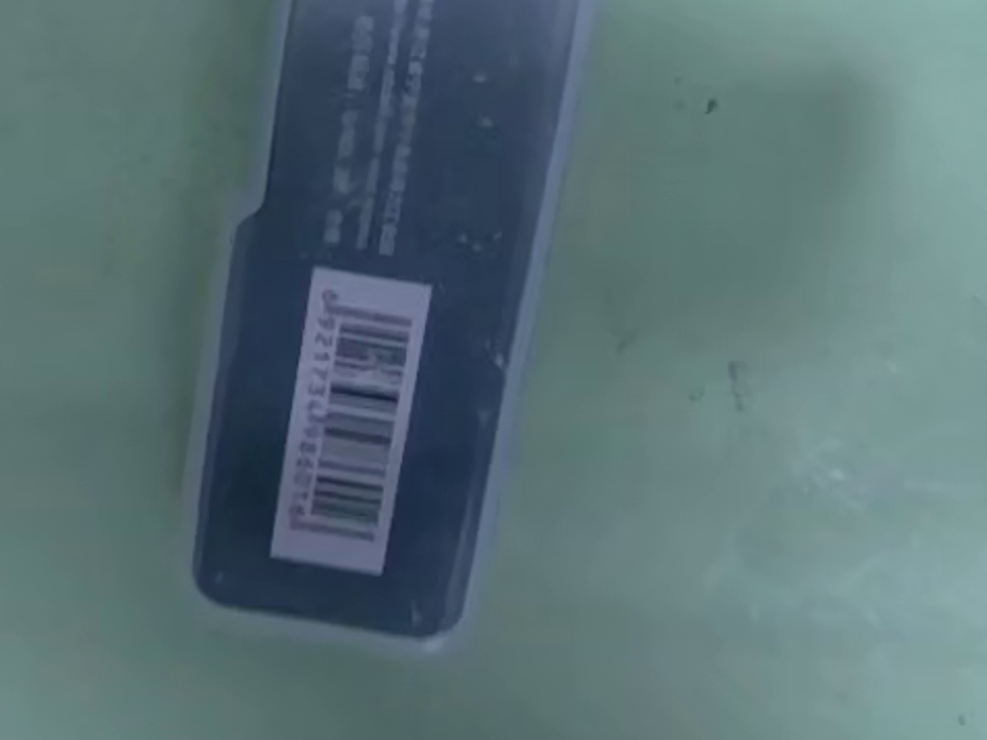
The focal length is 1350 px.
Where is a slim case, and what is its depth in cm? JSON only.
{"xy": [417, 121], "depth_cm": 14.3}
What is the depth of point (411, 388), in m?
0.150
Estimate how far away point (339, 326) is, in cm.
14.9
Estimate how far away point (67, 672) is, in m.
0.174
